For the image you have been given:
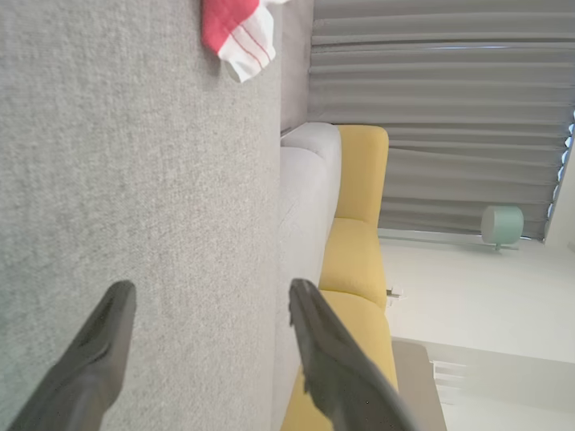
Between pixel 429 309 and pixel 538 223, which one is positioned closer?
pixel 429 309

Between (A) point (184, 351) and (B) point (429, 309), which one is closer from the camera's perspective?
(A) point (184, 351)

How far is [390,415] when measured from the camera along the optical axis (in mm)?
68

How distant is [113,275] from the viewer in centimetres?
12.0

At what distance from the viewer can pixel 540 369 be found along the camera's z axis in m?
1.97

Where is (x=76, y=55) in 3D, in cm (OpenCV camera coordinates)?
(-5.6, -4.3, 10.1)

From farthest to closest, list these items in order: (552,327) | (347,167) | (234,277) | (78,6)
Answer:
(347,167) → (552,327) → (234,277) → (78,6)

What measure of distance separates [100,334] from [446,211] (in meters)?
3.97

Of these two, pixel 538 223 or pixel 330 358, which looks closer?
pixel 330 358

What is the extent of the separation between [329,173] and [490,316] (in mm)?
1337

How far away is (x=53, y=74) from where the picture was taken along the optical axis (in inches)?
3.69

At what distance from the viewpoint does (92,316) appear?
8.2 cm

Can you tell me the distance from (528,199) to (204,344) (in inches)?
158.33

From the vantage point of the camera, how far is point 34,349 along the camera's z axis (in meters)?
0.09

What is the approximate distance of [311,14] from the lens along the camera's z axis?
10.980ft

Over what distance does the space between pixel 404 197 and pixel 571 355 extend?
6.554 feet

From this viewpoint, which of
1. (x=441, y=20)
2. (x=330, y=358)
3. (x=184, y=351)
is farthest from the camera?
(x=441, y=20)

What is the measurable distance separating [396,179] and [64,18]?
382.5 centimetres

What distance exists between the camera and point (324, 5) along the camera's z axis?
348.8cm

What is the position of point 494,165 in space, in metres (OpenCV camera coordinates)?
(1.674, -0.396, 3.644)

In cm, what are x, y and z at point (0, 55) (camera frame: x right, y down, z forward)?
(-6.3, -3.6, 8.0)

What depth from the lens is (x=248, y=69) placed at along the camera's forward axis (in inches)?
7.24
